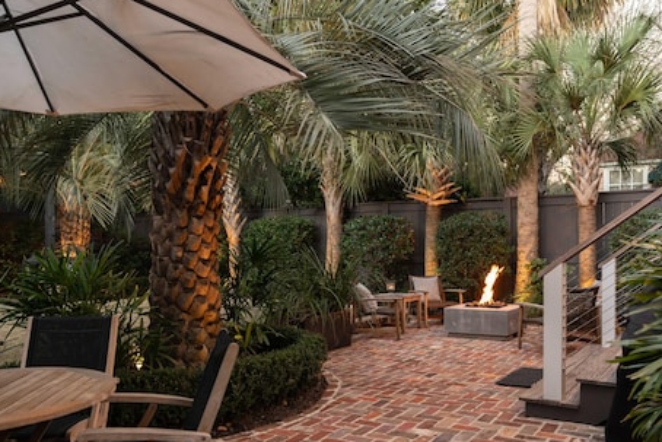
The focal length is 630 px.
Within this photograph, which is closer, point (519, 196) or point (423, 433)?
point (423, 433)

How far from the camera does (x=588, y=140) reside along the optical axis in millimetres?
9097

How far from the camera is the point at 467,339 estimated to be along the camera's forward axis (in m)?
8.53

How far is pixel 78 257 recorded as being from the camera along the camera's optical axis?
488 cm

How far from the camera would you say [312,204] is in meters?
13.8

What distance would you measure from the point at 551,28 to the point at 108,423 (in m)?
9.42

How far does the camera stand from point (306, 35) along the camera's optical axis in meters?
4.46

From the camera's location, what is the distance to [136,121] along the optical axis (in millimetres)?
6736

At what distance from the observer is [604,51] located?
827 cm

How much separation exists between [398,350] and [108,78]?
519 centimetres

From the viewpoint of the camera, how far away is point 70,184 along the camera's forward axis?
1027cm

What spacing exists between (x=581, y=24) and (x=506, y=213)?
3.70 metres

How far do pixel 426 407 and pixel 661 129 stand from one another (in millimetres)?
5712

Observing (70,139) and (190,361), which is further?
(70,139)

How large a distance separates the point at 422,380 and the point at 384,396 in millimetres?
726

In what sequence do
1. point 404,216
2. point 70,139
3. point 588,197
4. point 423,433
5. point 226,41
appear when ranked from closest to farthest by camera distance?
point 226,41
point 423,433
point 70,139
point 588,197
point 404,216

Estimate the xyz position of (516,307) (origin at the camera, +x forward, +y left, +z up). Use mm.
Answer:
(8756, -2622, -1213)

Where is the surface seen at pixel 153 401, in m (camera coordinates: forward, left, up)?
(3.00, 0.85, -0.86)

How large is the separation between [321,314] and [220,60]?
14.3 feet

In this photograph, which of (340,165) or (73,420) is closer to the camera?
(73,420)

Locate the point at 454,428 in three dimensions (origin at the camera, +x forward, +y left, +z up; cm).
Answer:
(460, -91, -153)

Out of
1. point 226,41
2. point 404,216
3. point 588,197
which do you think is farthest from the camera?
point 404,216

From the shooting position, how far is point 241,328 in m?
5.69
